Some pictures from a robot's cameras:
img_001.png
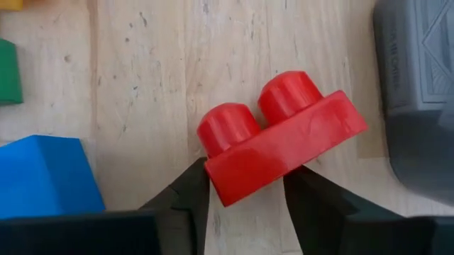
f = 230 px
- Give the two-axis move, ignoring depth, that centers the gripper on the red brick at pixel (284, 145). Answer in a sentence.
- Lining up the fingers on the red brick at pixel (284, 145) means moving them 0.010 m to the right and 0.022 m up.
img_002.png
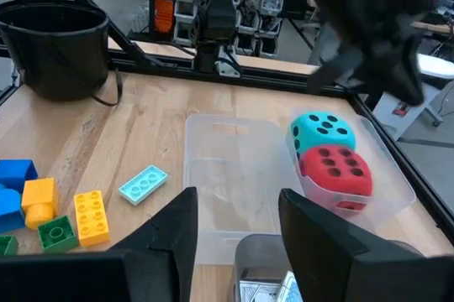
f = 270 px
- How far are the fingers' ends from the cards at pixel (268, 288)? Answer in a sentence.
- From the end effector fingertips to the cards at pixel (268, 288) it is 0.217 m.
